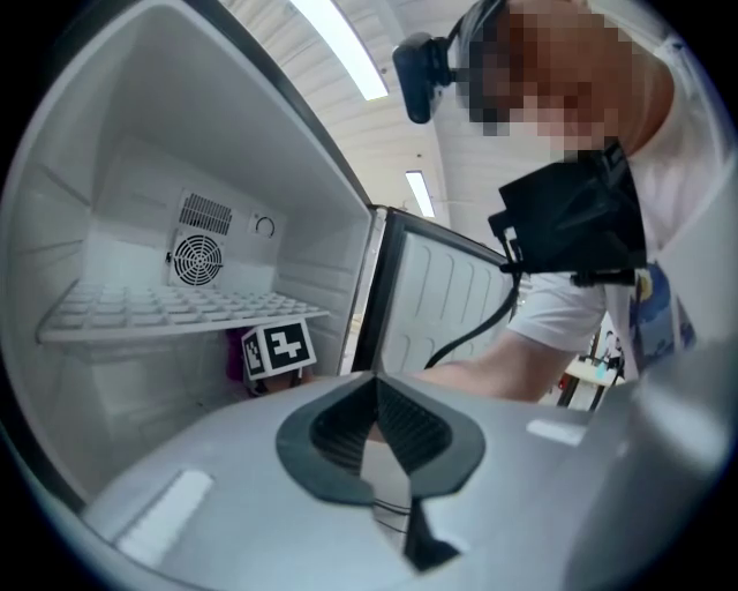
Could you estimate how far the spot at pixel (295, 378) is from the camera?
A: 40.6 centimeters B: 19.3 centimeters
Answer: B
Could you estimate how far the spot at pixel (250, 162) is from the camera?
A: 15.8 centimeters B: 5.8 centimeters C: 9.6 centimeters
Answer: A
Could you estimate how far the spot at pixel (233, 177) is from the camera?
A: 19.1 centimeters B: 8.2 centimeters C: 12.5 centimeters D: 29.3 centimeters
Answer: A
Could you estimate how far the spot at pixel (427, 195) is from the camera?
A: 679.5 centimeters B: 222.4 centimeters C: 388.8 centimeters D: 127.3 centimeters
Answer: B
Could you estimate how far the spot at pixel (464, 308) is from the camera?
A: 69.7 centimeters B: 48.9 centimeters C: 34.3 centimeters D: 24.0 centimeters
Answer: C
